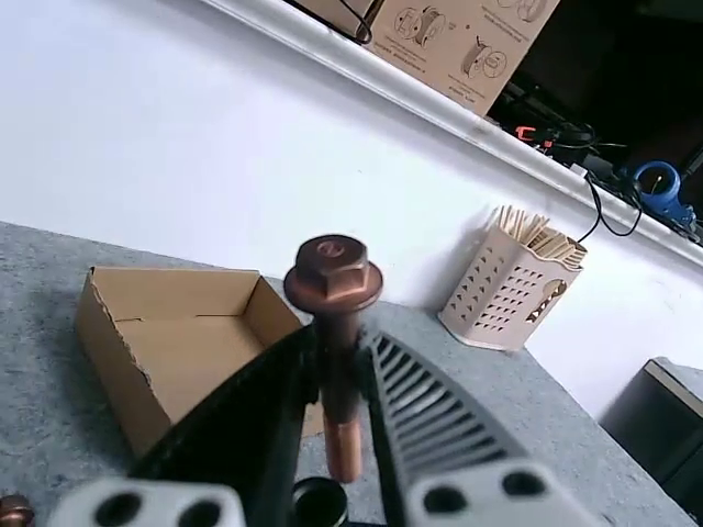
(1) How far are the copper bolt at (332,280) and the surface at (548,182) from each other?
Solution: 61.6cm
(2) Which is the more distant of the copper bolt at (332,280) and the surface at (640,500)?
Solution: The surface at (640,500)
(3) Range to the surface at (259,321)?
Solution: 45.2cm
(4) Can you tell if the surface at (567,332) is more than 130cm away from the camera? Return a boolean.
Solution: False
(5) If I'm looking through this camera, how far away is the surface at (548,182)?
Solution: 65.3cm
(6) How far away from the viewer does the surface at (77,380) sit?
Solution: 32.8cm
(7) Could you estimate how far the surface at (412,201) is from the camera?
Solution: 60.2cm
